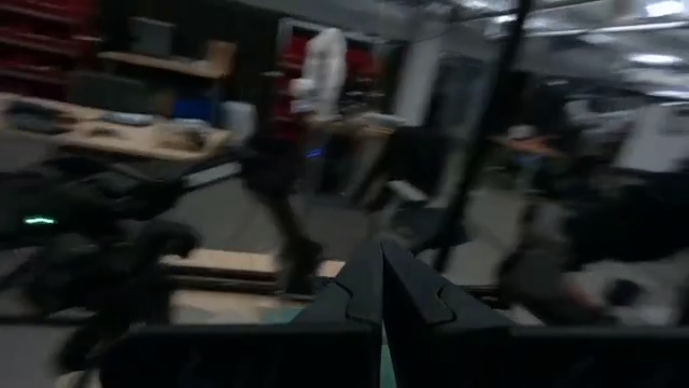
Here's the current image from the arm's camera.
range to the spot at pixel x=325, y=171	3.15 m
the spot at pixel x=325, y=171 distance from the spot at pixel x=190, y=105	2.19 m
the spot at pixel x=357, y=118 / the spot at pixel x=419, y=154 distance	0.62 m
sensor-to-spot at pixel x=425, y=22 distance	4.33 m
